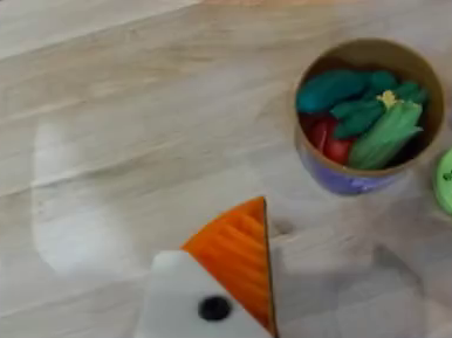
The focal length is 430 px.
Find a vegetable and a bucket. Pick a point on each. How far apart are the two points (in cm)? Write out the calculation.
Vegetable: pixel (376, 146), depth ≈ 41.0 cm
Bucket: pixel (365, 53), depth ≈ 44.0 cm
Gap across the image ≈ 10.2 cm
Depth gap = 44.0 - 41.0 = 3.0 cm
Total distance = sqrt(gap across the image^2 + depth gap^2) = sqrt(10.2^2 + 3.0^2) = 10.6 cm
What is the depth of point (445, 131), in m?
0.509
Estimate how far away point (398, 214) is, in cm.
47.9
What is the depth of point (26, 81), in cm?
56.6
